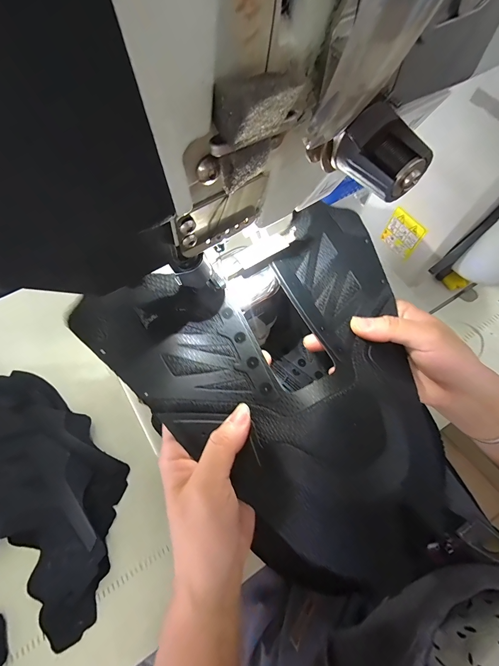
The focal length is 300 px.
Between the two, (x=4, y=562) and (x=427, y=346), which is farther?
(x=4, y=562)

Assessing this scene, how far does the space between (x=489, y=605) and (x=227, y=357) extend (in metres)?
0.27

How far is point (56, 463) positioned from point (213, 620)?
0.26 m

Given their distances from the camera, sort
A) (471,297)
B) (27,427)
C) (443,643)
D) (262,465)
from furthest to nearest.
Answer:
(471,297), (27,427), (443,643), (262,465)

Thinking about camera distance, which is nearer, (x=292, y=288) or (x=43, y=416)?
(x=292, y=288)

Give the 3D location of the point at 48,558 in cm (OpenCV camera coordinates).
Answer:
(-20.6, 23.1, 30.8)

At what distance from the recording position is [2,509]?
0.33 m

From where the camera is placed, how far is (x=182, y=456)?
0.19m

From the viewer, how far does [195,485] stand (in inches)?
6.71

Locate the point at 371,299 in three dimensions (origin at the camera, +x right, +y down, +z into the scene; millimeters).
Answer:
(100, -28, 247)

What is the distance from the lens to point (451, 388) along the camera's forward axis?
8.88 inches

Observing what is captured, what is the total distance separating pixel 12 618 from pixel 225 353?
345 millimetres

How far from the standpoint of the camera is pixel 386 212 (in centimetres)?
40.5

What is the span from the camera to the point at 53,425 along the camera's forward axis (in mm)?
369

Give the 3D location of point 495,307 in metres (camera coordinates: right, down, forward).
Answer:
(0.342, -0.036, 0.419)

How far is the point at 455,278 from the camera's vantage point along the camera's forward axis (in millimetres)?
420

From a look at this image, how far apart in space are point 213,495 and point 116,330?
0.12m

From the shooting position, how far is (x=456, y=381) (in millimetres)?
220

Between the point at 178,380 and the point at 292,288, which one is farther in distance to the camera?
the point at 292,288

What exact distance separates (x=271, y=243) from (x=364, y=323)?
9.4cm

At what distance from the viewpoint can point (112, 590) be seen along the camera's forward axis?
0.982 feet

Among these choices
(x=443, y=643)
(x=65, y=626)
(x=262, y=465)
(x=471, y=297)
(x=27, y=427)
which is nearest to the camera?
(x=262, y=465)

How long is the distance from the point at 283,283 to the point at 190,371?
0.10 metres
